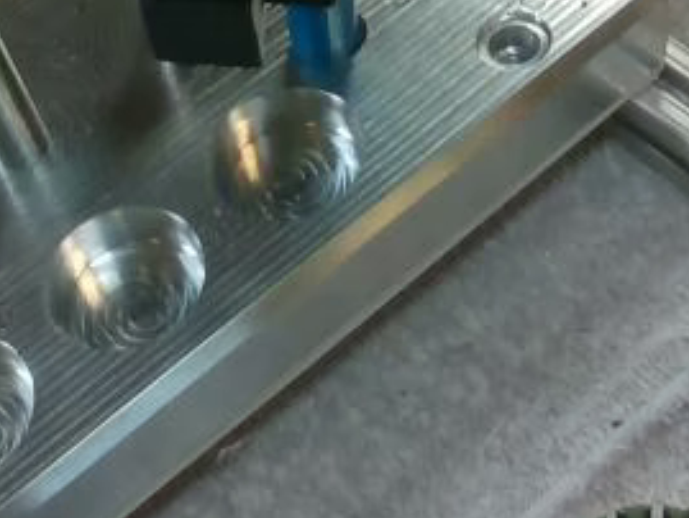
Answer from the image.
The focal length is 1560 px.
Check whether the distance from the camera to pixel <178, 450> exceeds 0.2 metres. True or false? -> true
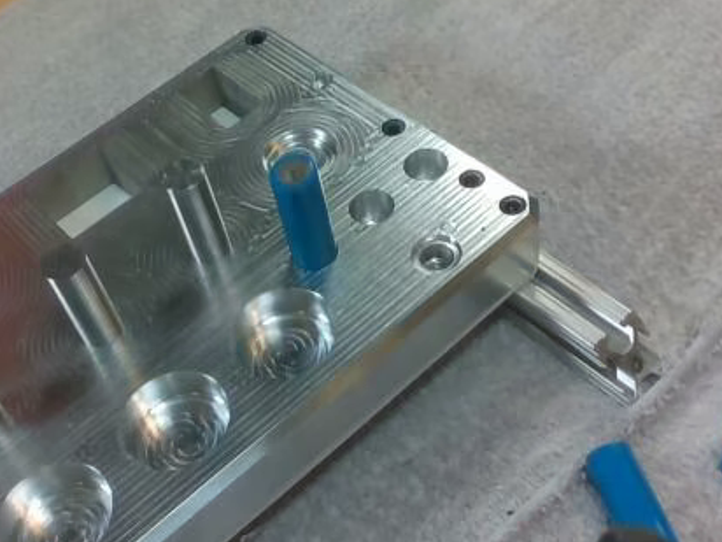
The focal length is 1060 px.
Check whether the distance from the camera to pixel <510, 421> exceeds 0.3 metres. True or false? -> true
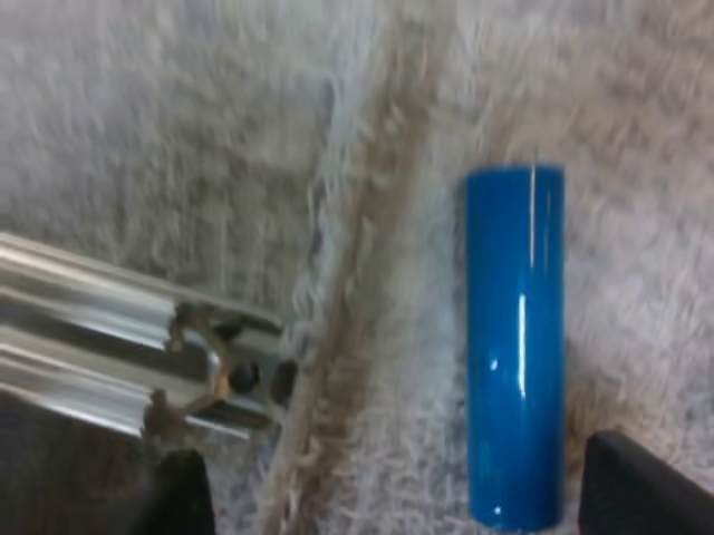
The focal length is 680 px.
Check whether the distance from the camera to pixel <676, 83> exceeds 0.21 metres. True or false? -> false
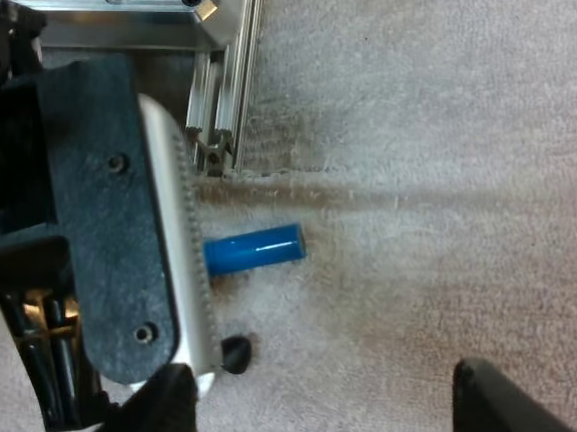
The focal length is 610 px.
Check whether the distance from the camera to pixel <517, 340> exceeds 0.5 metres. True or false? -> false
